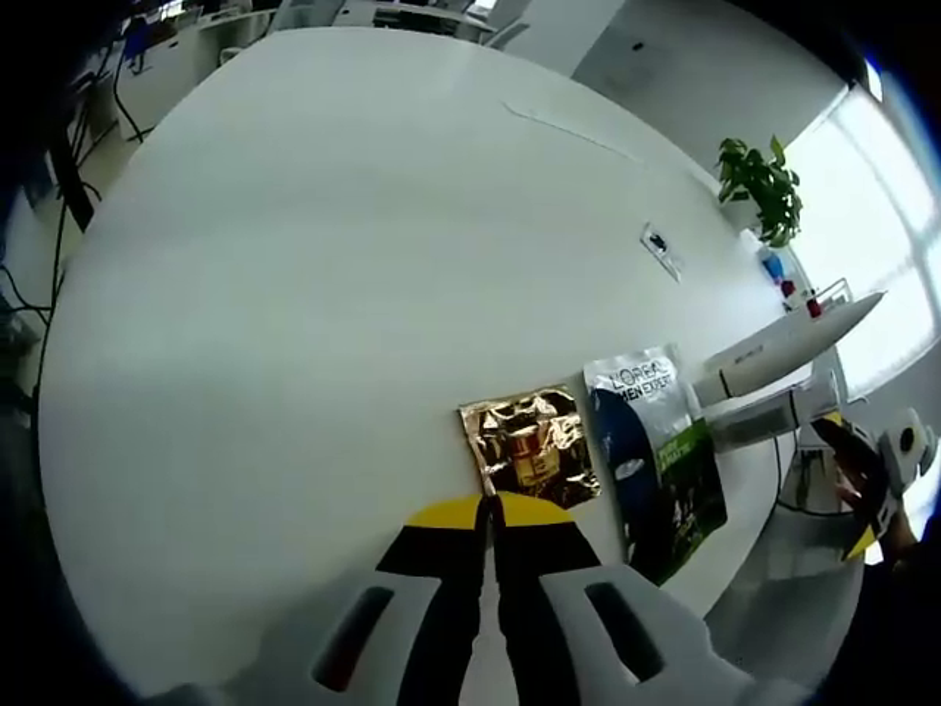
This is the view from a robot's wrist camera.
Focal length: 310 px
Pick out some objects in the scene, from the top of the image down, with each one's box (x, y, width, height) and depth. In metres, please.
1. small white packet: [640, 224, 42, 58], 0.288 m
2. L'Oreal face mask pouch: [584, 346, 142, 238], 0.161 m
3. gold foil packet: [459, 385, 141, 124], 0.141 m

